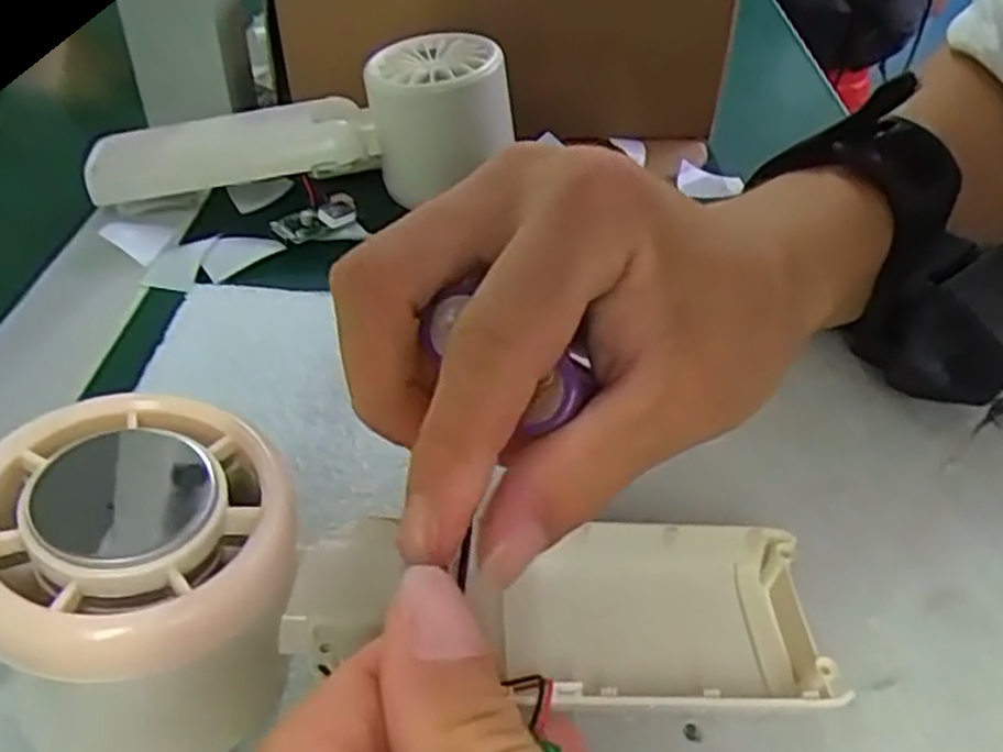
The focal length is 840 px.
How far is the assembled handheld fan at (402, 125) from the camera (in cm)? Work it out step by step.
Edge pixels: (93, 203), (506, 69)
Actual size ≈ 17.7 cm
Size in pixels = sqrt((506 - 93)^2 + (203 - 69)^2) = 434 px
Depth = focal length * actual size / size in pixels = 840 * 17.7 / 434 = 34.3 cm
